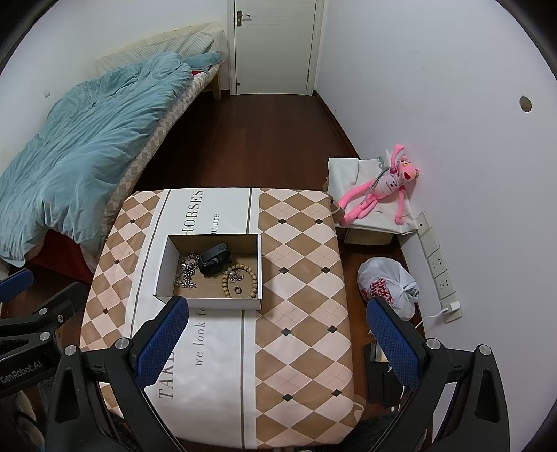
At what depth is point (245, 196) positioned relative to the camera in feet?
1.703

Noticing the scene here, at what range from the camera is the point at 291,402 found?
27.8 cm

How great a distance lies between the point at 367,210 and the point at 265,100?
1763 mm

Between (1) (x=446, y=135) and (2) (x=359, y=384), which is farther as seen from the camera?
(2) (x=359, y=384)

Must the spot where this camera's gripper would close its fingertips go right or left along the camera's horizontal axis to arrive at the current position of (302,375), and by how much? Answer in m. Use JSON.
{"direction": "right", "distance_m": 0.042}

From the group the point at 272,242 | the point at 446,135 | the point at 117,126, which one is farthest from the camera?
the point at 117,126

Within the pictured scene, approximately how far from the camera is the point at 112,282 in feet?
1.209

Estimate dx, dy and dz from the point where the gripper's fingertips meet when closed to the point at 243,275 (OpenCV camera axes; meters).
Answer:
(-0.064, 0.037, 0.274)

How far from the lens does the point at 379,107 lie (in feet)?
2.967

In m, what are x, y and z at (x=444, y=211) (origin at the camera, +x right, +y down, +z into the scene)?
(0.594, -0.089, 0.587)

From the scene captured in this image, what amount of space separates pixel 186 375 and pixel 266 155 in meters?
1.307

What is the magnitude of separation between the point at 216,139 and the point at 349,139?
977mm

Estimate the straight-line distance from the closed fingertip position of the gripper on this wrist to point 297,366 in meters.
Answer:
0.262

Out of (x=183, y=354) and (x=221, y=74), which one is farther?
(x=221, y=74)

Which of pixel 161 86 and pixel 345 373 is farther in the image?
pixel 161 86

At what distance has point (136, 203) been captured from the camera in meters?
0.496

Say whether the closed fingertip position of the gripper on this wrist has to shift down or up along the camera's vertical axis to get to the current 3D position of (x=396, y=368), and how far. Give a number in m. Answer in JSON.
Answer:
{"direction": "down", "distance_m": 0.020}

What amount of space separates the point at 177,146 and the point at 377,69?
1.443 m

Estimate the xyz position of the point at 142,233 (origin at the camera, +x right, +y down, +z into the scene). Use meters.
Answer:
(-0.323, -0.007, 0.444)

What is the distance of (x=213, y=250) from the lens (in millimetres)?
371

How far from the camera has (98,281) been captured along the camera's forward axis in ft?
1.196

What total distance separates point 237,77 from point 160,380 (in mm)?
2520

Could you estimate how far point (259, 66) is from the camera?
1.742m

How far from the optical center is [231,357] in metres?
0.318

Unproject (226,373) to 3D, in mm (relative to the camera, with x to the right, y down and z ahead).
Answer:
(-85, 231, 301)

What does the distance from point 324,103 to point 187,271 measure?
206.7 centimetres

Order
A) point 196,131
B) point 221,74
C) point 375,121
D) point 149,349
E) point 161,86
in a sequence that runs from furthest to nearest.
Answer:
point 221,74
point 196,131
point 375,121
point 161,86
point 149,349
